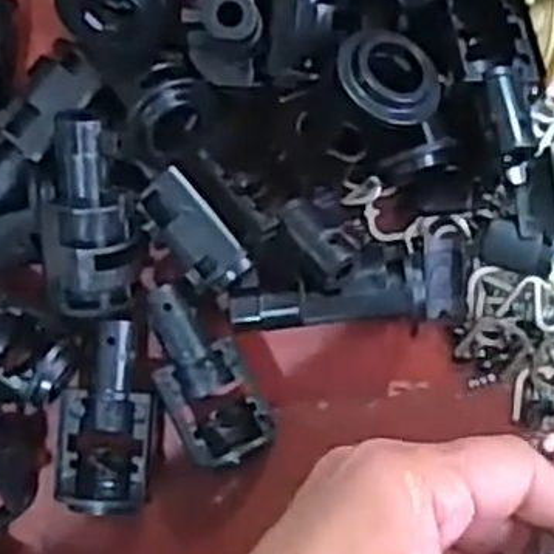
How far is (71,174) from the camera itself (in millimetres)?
245

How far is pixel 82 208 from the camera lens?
24.9 cm

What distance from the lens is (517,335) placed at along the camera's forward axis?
26.8cm

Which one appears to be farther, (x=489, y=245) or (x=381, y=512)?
(x=489, y=245)

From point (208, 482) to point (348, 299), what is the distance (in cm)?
7.4

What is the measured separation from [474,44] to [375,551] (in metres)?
0.138

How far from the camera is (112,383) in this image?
0.265 meters

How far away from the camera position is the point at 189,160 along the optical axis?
25.7cm

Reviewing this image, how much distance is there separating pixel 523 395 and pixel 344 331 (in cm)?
5.6

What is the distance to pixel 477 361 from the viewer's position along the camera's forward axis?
0.273 metres

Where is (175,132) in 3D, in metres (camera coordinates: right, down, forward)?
(-0.027, -0.038, 0.254)

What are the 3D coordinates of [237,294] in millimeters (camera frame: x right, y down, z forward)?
(-11, 5, 263)

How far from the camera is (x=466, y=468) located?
21.2cm

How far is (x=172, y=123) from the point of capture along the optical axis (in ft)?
0.830

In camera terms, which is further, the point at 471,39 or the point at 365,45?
the point at 471,39

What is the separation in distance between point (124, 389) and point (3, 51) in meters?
0.098

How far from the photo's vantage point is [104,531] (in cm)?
28.1

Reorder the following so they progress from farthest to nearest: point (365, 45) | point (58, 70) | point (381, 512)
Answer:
point (58, 70)
point (365, 45)
point (381, 512)

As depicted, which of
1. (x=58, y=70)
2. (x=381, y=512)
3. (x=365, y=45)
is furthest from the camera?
(x=58, y=70)

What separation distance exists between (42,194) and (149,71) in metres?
0.042

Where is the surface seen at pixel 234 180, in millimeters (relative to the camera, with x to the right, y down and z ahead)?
(-12, -27, 265)
